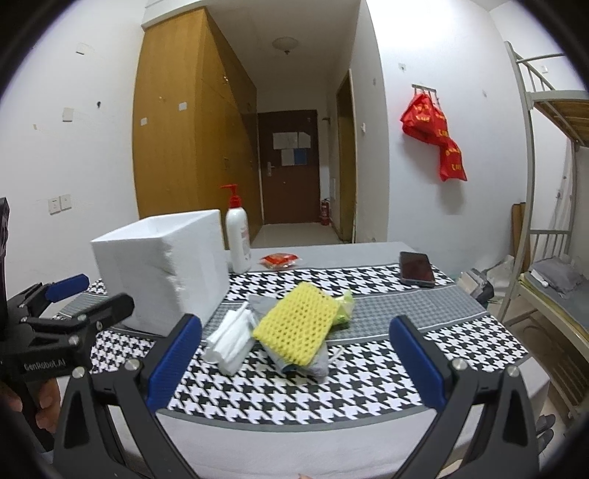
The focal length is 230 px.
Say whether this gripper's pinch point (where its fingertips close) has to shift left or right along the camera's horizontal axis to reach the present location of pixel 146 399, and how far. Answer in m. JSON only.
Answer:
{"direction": "left", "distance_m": 0.053}

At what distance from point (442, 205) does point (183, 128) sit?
1.897 metres

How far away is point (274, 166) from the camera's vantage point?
375.4 cm

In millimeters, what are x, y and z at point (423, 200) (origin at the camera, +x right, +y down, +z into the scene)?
(859, -335, 1316)

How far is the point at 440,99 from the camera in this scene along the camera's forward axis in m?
1.054

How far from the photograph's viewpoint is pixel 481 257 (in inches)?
56.74

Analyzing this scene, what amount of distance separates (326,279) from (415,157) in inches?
48.54

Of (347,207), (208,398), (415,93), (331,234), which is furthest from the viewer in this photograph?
(331,234)

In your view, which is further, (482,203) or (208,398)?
(482,203)

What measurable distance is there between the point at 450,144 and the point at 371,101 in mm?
665

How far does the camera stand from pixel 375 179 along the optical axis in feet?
5.085

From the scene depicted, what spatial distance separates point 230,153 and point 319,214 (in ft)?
7.365

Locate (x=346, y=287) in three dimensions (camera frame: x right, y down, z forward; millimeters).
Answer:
(99, 71, 425)

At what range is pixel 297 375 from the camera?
238 mm

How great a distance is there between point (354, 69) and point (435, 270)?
2055 millimetres

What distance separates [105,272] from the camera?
0.861 ft

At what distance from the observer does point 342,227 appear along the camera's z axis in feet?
9.825

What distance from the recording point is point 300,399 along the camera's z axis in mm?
204

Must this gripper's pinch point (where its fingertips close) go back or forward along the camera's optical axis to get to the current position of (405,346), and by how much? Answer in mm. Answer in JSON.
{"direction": "back", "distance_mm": 41}

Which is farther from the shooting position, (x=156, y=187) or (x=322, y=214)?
(x=322, y=214)

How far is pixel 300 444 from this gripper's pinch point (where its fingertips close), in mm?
143

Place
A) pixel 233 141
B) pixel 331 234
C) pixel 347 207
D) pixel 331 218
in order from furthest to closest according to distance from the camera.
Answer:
pixel 331 218 > pixel 331 234 > pixel 347 207 > pixel 233 141

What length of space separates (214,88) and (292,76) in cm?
214.0

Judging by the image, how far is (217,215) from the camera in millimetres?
377

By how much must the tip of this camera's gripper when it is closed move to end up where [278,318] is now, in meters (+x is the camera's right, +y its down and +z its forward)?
(-0.021, 0.043, 0.125)

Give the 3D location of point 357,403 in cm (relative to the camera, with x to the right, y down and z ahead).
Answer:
(6.5, 16.0, 19.1)

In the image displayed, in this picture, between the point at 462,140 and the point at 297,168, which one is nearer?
the point at 462,140
